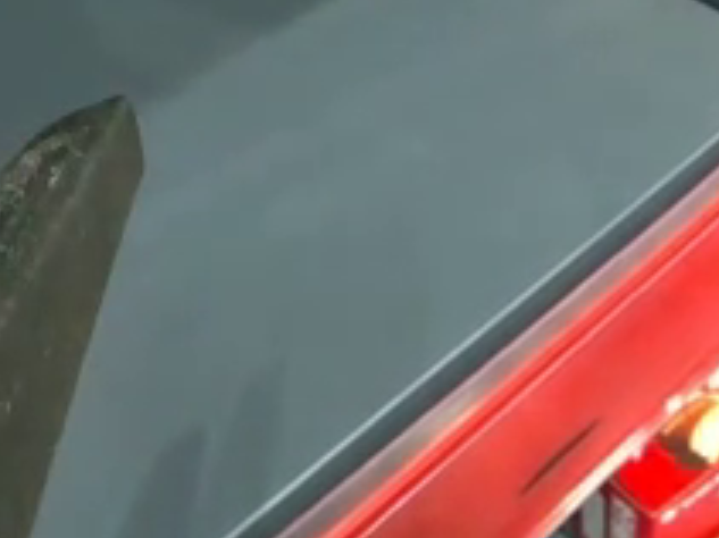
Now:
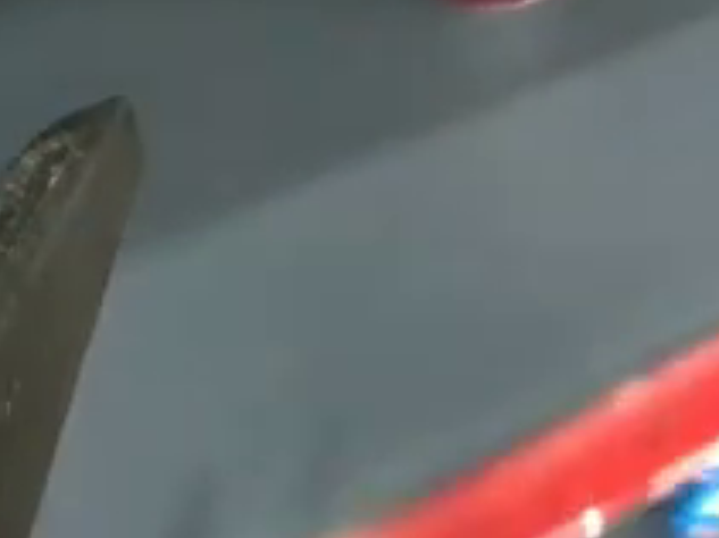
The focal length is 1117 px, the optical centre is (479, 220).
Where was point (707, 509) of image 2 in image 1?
out of view
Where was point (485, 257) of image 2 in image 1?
out of view
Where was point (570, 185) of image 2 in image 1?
out of view
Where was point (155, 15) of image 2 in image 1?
out of view
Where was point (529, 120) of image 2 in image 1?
out of view
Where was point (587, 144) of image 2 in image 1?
out of view
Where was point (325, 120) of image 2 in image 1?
out of view
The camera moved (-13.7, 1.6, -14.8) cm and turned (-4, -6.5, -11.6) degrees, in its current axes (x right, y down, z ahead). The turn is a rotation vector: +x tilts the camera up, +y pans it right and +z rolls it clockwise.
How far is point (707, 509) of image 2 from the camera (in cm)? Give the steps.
Match in image 1: out of view, so can't triangulate
Estimated depth ≈ 67.3 cm
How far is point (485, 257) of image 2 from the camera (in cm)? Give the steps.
Match in image 1: out of view, so can't triangulate
Estimated depth ≈ 37.0 cm
